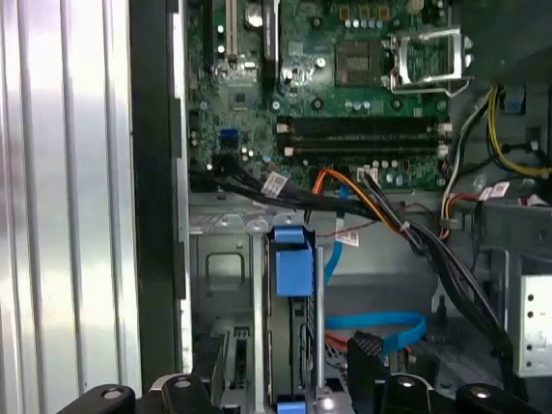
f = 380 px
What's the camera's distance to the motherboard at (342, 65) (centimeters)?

approximately 35.2 centimeters

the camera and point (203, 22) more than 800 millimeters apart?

no

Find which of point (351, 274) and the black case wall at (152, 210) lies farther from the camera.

point (351, 274)

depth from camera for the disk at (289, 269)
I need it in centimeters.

approximately 22.1 centimeters

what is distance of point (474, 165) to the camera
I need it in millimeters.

approximately 372 millimeters

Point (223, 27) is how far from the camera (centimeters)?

approximately 35.3 centimeters

